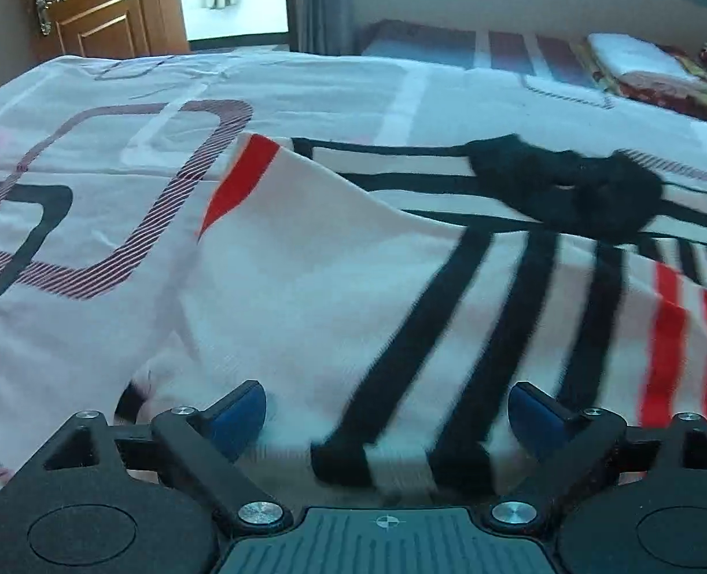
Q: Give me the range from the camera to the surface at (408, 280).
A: It's about 20.4 centimetres away.
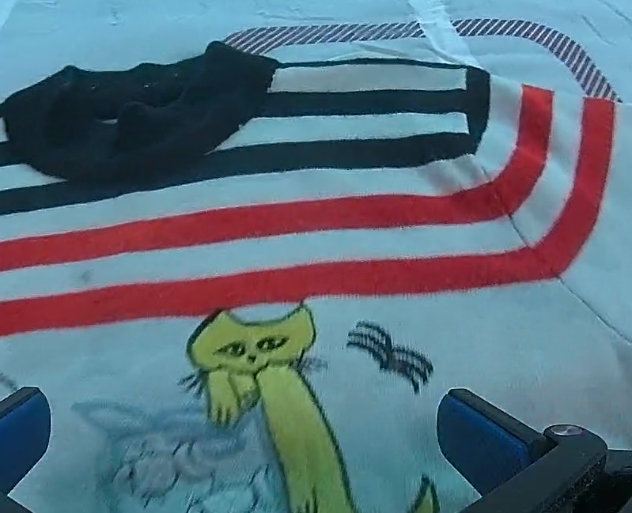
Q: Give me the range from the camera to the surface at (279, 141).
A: It's about 29.7 centimetres away.
